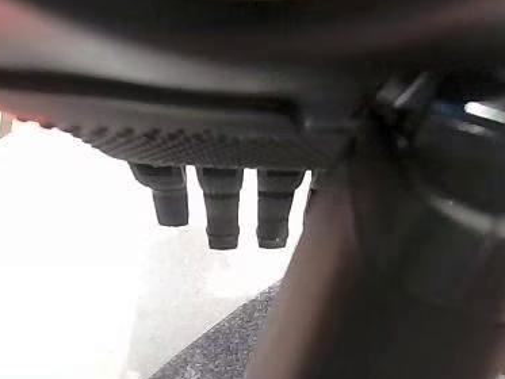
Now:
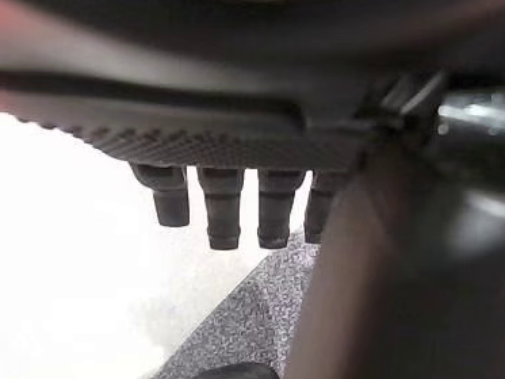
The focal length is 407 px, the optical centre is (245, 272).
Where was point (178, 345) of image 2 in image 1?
[150, 373]
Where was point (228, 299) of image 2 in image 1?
[203, 338]
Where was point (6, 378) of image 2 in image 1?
out of view
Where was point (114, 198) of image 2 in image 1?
[116, 232]
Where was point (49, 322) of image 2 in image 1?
[38, 335]
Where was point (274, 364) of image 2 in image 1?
out of view
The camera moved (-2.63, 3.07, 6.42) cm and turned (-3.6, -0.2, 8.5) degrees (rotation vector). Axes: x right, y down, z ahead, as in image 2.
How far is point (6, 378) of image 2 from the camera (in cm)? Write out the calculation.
Same point in image 1: out of view, so can't triangulate
Estimated depth ≈ 51.1 cm
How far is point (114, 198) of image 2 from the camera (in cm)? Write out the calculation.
Same point in image 1: (116, 232)
Lens distortion: small
With the camera's turn undone = (116, 232) rotated by (3.6, 0.2, -8.5) degrees = (110, 226)
Parallax in y = 226 − 198 = 28 px
Pixels from centre = 226 − 272 = -46 px
Depth = (focal length × move down − pixels from centre × move ahead) ÷ parallax = (407 × 3.07 − (-46) × 6.42) ÷ 28 = (1249.49 − (-295.32)) ÷ 28 = 1544.81 ÷ 28 = 55.2 cm
